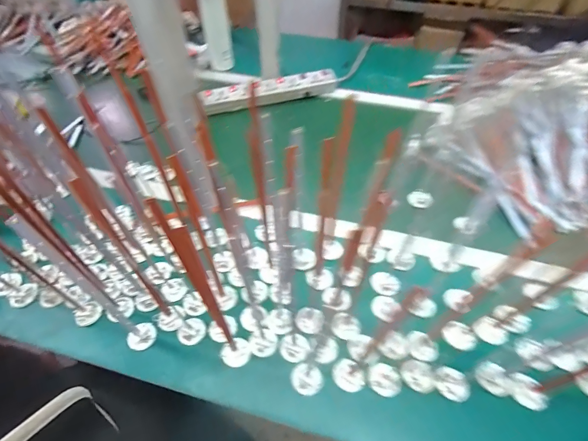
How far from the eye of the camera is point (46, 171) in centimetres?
41.0

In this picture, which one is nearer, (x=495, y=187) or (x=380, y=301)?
(x=380, y=301)

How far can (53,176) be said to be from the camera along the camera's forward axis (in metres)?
0.416

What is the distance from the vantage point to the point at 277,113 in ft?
2.806

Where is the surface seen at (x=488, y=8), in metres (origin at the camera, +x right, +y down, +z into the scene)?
(0.895, -0.976, 1.483)

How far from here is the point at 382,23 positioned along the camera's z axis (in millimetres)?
1689

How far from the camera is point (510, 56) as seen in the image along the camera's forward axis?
0.838 m

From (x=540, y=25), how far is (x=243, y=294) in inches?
72.80

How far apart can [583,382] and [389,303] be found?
26.6 centimetres

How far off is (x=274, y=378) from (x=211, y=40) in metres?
0.966

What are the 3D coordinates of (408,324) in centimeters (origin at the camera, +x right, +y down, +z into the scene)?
(17.5, 16.0, 49.2)

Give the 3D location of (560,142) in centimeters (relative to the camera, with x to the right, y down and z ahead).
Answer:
(49.5, -14.4, 59.7)

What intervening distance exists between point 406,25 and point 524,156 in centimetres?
138.0

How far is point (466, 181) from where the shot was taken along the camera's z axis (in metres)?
0.685

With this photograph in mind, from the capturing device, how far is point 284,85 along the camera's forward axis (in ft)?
2.692

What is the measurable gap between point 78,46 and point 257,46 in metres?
0.493

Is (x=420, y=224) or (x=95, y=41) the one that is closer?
(x=420, y=224)

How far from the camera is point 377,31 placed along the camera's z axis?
172.8 centimetres

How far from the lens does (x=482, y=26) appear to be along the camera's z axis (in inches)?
61.56

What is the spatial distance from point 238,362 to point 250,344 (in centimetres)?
2.8

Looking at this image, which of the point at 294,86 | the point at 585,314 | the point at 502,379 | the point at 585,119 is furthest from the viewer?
the point at 294,86

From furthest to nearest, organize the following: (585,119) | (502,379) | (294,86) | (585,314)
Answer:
(294,86), (585,119), (585,314), (502,379)

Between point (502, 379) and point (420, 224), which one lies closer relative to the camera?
point (502, 379)
